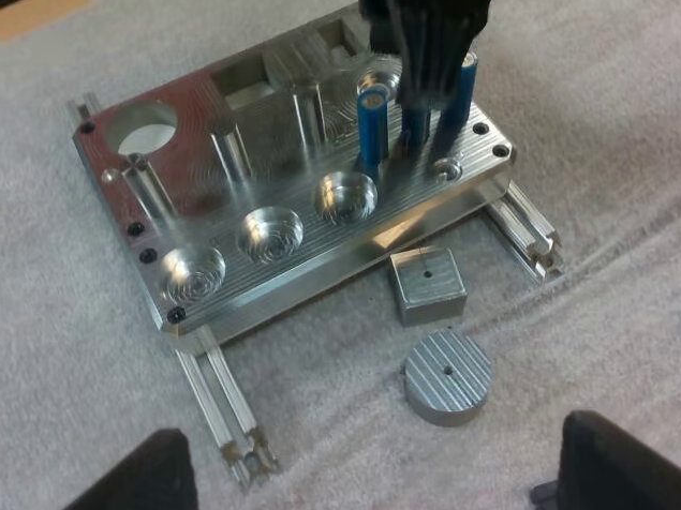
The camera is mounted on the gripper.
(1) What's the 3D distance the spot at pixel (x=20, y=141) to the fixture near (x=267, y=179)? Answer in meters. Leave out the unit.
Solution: 0.238
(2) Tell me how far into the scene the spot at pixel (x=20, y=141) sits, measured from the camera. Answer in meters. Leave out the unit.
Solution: 0.530
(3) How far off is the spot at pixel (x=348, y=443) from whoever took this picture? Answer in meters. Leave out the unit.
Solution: 0.386
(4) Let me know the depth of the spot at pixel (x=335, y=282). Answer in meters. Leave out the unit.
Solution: 0.414
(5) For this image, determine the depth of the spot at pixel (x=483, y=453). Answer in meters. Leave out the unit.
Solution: 0.376
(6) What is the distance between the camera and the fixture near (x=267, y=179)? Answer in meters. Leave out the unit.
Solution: 0.418
